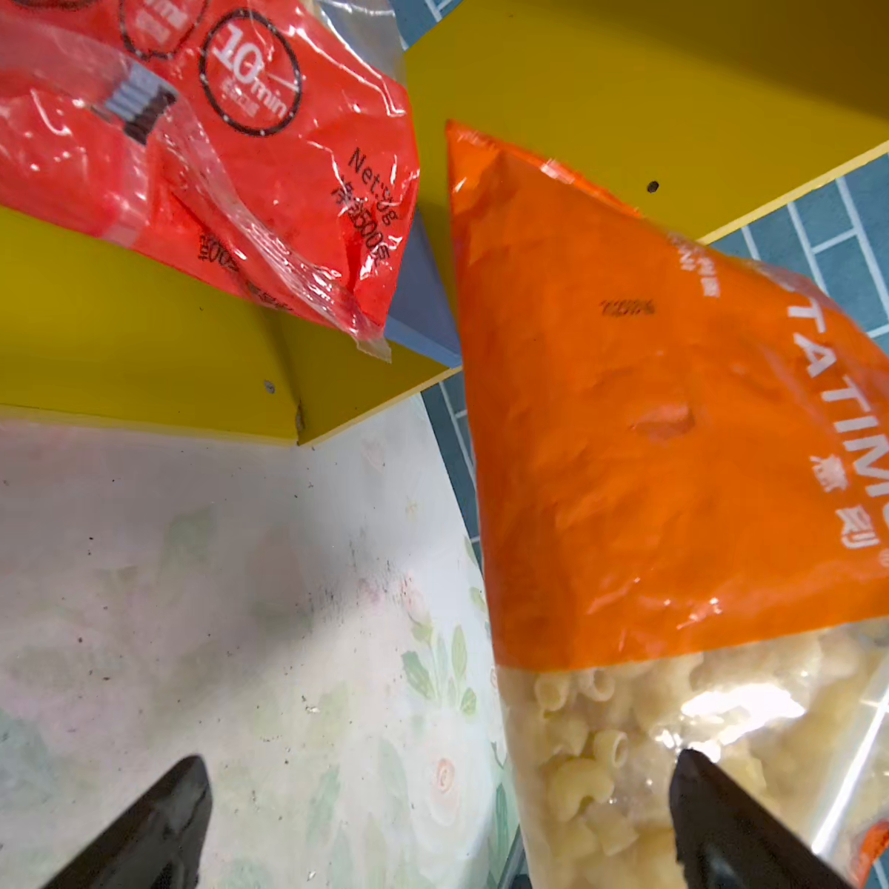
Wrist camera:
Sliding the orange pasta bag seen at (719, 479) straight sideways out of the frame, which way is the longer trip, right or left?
left
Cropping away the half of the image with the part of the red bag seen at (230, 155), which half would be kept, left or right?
right
